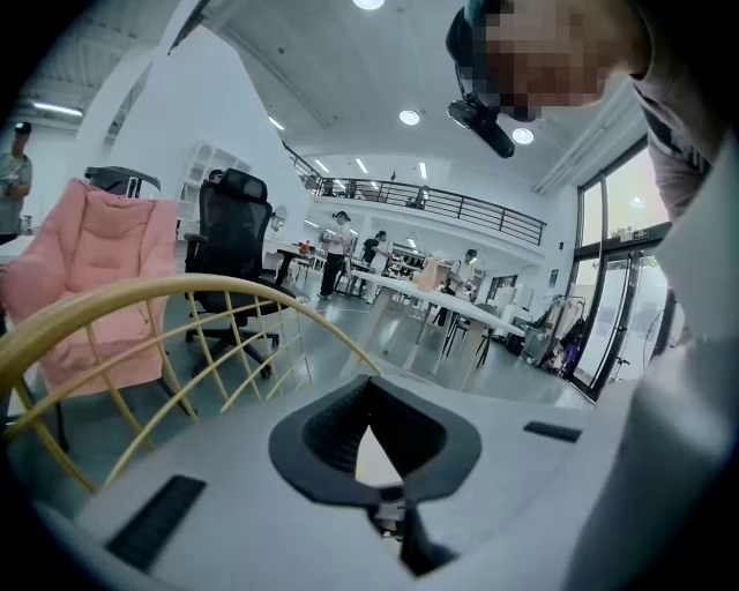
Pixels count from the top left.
### I'd like to know the distance between the black office chair at 230,230 and point 486,148. In feet, please.
About 22.7 feet

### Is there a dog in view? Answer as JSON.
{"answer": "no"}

### how far away is the black office chair at 230,230 from the camera in this shot
In feet, please.
About 2.9 feet

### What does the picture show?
A fisheye view of a bright, high-ceilinged room with chairs, long tables, several people and an upper level with a railing.

### How far does the camera sit from point 372,363, in feet?
About 1.2 feet

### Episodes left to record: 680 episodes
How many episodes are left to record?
There are 680 episodes left to record.

